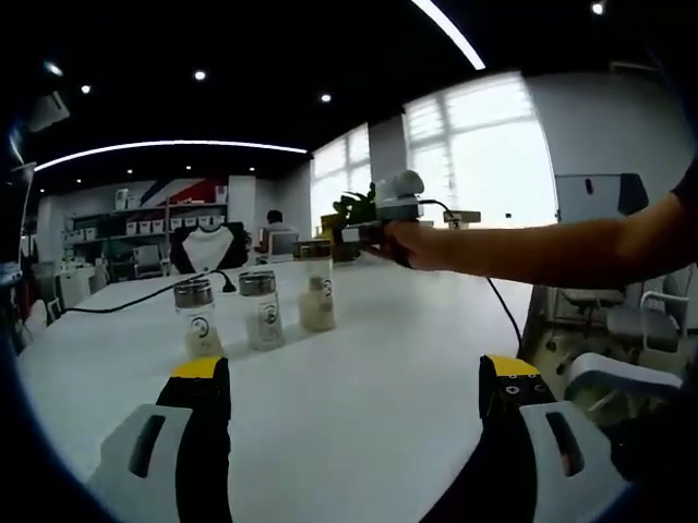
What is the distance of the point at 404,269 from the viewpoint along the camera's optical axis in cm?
82.8

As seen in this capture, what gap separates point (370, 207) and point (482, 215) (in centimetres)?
168.9

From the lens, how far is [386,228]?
12.87 inches

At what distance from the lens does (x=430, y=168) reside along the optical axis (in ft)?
8.056

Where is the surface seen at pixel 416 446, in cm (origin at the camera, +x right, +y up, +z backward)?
(3.6, -11.2, -10.1)

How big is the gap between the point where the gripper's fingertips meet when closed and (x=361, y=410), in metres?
0.061

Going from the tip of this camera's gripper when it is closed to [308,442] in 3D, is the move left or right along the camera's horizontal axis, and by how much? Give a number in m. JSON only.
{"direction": "left", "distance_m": 0.028}

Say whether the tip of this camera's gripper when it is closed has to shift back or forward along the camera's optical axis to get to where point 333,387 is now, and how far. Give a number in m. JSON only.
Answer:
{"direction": "forward", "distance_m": 0.048}

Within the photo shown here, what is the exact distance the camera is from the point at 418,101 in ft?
7.817

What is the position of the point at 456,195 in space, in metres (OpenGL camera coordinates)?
(1.093, 0.712, -2.273)

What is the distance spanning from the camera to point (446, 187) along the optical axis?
7.685ft

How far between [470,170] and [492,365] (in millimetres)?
2530

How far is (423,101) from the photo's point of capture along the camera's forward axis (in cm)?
233.0

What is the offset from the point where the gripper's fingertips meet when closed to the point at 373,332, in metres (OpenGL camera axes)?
(0.025, -0.043, -0.163)

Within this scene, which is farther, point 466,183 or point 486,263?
point 466,183

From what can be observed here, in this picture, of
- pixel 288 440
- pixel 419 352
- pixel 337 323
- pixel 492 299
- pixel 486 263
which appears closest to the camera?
pixel 288 440

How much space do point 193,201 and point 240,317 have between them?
5096mm

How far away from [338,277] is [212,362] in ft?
2.053

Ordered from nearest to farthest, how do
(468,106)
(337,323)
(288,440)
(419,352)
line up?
(288,440) < (419,352) < (337,323) < (468,106)

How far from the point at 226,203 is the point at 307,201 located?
1.880 meters

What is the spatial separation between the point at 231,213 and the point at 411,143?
4.001 metres

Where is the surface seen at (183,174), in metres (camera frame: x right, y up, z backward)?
(-3.842, 1.911, -3.780)

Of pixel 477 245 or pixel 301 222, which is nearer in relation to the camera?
pixel 477 245

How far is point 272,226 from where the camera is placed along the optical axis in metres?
2.682

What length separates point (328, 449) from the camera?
103 mm

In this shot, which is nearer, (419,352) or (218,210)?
(419,352)

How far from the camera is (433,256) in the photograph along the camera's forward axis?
0.304 m
